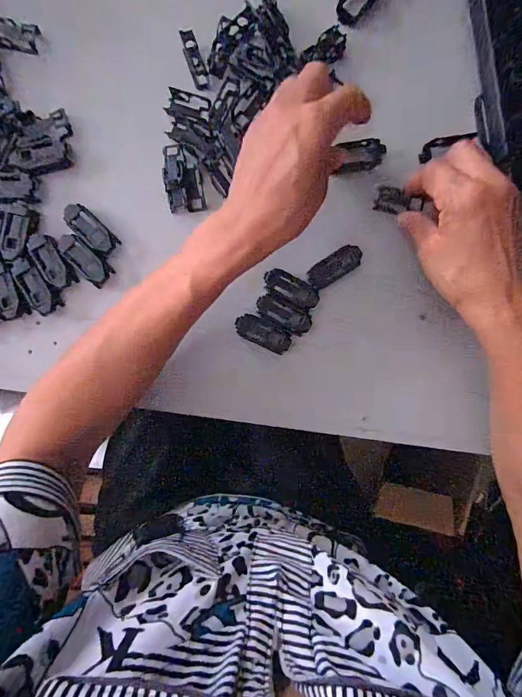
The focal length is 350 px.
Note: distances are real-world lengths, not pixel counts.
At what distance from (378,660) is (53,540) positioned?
0.196m

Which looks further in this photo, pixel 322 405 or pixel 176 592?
pixel 322 405

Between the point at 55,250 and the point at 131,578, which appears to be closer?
the point at 131,578

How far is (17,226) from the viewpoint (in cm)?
30.3

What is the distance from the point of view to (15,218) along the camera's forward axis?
302 millimetres

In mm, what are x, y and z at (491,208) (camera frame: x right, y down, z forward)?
(148, -90, 228)

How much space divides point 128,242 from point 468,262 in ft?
0.896

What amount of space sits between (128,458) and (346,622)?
24.8 cm

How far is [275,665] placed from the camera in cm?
19.8

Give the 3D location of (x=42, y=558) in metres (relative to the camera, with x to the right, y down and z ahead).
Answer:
(-0.119, 0.114, 0.193)

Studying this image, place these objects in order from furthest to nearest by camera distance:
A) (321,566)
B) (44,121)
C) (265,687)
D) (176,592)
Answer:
(44,121), (321,566), (176,592), (265,687)

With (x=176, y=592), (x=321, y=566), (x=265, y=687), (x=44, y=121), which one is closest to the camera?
(x=265, y=687)

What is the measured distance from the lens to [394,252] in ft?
1.041

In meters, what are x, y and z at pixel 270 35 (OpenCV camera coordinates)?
(0.008, -0.269, 0.305)

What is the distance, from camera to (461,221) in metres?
0.238

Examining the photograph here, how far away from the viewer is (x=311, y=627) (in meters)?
0.213

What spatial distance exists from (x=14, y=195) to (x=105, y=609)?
0.318 meters

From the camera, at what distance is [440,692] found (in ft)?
0.576

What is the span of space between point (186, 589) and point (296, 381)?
0.621 feet

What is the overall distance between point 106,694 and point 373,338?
296mm

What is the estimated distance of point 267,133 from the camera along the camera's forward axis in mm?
230

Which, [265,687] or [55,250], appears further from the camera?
[55,250]

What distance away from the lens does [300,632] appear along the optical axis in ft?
0.695
